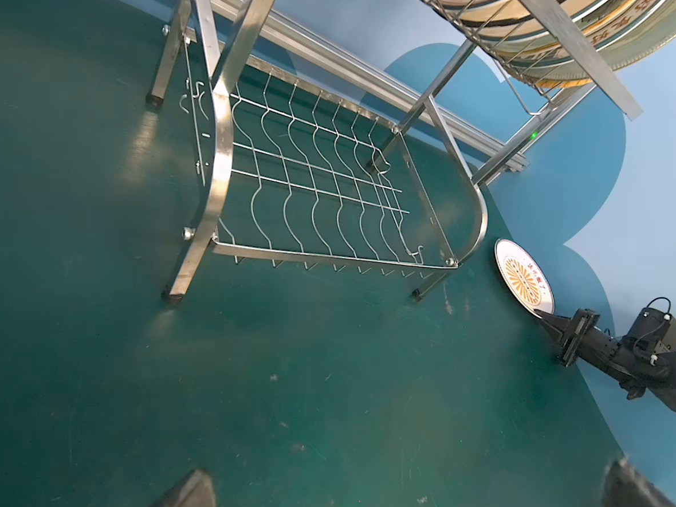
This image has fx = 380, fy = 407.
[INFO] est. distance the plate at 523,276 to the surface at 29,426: 27.6 inches
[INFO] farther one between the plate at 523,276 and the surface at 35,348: the plate at 523,276
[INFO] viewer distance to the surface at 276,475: 12.5 inches
